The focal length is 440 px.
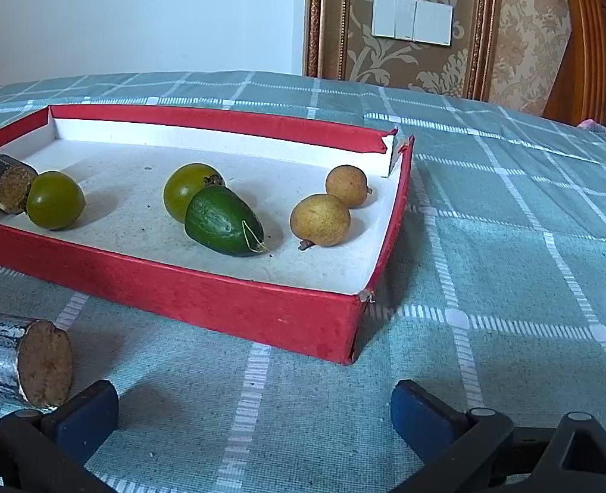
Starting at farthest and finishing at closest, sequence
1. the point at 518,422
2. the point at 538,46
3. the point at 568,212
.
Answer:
the point at 538,46, the point at 568,212, the point at 518,422

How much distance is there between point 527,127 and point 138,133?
47.1cm

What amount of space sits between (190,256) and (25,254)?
0.273 feet

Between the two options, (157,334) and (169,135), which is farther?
(169,135)

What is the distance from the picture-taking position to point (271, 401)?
0.152m

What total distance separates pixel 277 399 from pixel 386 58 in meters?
0.796

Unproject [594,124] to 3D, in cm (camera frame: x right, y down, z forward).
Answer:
(66.5, -28.4, 82.6)

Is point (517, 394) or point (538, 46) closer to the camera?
point (517, 394)

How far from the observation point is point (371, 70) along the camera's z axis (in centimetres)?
81.4

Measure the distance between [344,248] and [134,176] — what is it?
0.159 metres

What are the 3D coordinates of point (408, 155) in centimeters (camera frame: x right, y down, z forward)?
(6.6, -5.7, 27.0)

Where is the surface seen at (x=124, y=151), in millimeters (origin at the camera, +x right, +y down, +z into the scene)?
(-139, -77, 328)

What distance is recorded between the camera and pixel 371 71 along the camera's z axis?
81.7 centimetres

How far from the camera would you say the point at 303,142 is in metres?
0.315

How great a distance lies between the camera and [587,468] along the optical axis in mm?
70

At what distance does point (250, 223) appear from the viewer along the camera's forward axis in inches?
8.35

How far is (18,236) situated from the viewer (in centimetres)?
17.5

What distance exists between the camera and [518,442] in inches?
3.18

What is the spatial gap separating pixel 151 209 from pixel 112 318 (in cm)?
9.4

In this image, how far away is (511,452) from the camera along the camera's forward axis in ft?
0.264

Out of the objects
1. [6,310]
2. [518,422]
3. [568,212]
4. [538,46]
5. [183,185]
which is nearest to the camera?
[518,422]

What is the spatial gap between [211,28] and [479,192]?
681 mm

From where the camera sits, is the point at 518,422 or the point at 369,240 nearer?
the point at 518,422
